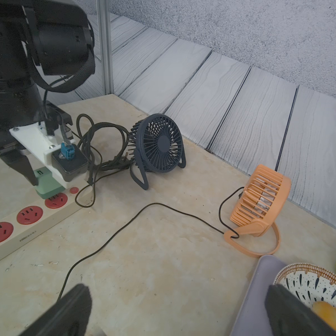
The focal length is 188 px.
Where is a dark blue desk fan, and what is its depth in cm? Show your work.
Location: (157, 143)
Opposite edges: (137, 122), (167, 172)
Apparent size = √((167 − 137)² + (172 − 122)²) = 58 px
Actual size ≈ 12.3 cm
Depth = focal length × actual size ÷ apparent size = 188 × 12.3 ÷ 58 = 39.9 cm
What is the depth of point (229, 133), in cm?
56.3
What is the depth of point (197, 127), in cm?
61.6
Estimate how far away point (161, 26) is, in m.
0.544
